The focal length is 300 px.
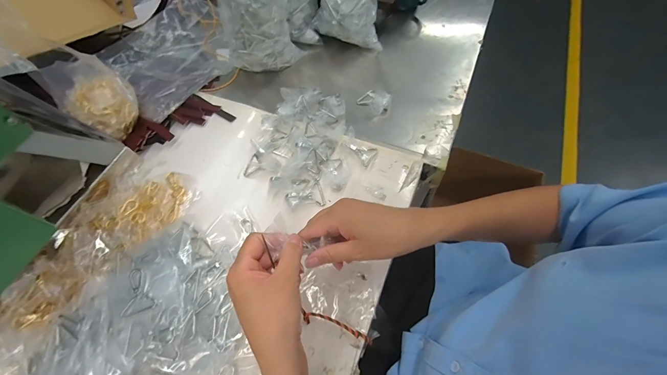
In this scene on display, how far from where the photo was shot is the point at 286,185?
1.625 ft

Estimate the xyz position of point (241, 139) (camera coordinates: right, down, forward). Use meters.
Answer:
(-0.175, -0.091, 0.565)

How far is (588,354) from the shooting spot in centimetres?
22.0

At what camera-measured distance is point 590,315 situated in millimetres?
237

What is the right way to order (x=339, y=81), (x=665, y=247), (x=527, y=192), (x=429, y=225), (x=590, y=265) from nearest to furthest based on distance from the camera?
(x=665, y=247)
(x=590, y=265)
(x=429, y=225)
(x=527, y=192)
(x=339, y=81)

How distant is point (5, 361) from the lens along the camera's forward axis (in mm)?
386

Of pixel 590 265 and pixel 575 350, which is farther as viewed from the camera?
pixel 590 265

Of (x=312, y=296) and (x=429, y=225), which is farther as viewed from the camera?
(x=312, y=296)

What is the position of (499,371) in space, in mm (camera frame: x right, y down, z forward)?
(151, 168, 269)

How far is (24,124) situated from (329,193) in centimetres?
41.5

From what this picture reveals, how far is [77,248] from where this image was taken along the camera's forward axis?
422 millimetres

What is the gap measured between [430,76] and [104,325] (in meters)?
0.692

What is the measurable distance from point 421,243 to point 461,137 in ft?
5.529

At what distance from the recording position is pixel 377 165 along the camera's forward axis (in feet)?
1.720

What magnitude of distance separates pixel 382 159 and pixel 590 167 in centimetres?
172.8

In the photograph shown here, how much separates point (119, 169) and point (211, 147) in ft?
0.530

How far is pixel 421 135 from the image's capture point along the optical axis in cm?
55.1

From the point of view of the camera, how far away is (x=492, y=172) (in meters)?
1.021

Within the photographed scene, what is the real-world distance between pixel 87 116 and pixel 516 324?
700mm

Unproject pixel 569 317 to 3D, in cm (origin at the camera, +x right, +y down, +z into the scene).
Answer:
(20.0, 11.0, 25.1)

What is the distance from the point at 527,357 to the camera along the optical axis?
0.846ft

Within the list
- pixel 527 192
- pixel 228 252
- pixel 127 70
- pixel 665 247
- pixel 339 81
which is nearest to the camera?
pixel 665 247

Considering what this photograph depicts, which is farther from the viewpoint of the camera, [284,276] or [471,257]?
[471,257]
